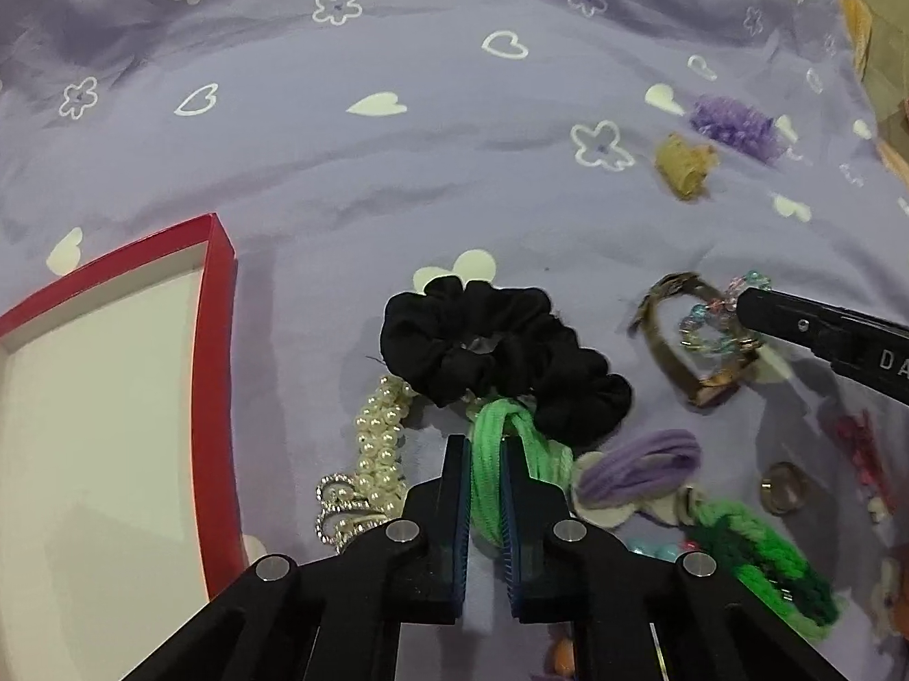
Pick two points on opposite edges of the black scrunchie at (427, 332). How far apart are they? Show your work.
Actual size ≈ 9.0 cm
Opposite edges: (385, 316), (631, 390)
Apparent size = √((631 - 385)² + (390 - 316)²) = 257 px
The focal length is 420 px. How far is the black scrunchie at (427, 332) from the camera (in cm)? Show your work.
Depth = focal length × actual size / apparent size = 420 × 9.0 / 257 = 14.7 cm
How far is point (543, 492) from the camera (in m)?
0.095
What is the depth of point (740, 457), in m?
0.148
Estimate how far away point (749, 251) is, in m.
0.206
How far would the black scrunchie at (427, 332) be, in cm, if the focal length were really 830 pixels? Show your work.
Depth = focal length × actual size / apparent size = 830 × 9.0 / 257 = 29.1 cm
